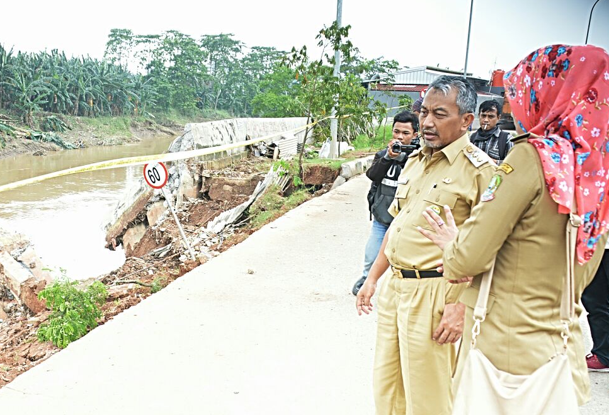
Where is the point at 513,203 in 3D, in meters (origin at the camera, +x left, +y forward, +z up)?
(-0.56, 1.44, 0.01)

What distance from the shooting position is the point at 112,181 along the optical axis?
2111 cm

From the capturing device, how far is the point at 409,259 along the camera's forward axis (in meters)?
2.11

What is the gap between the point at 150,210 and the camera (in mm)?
8757

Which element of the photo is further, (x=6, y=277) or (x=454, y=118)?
(x=6, y=277)

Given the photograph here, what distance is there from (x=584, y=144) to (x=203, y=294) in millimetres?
3528

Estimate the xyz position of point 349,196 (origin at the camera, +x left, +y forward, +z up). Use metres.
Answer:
(-0.77, 9.16, 0.18)

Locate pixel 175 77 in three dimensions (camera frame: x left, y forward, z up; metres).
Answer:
(13.78, 57.27, 13.85)

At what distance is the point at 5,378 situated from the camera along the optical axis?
3.34m

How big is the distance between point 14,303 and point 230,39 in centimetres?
6243

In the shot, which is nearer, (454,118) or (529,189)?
(529,189)

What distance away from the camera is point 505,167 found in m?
1.47

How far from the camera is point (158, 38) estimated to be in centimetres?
5877

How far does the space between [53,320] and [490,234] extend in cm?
346

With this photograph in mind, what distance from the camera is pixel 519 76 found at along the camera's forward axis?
5.21 ft

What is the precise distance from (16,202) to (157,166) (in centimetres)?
1317

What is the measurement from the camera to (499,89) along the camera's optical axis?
35579mm

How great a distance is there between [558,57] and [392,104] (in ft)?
91.6

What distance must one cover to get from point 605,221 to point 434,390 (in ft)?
2.96

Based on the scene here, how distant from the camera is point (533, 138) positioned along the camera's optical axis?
4.73 feet

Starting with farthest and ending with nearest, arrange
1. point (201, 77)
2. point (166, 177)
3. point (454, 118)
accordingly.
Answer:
point (201, 77) → point (166, 177) → point (454, 118)

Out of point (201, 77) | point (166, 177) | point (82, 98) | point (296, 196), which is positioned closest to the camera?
point (166, 177)

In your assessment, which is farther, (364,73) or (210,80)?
(210,80)
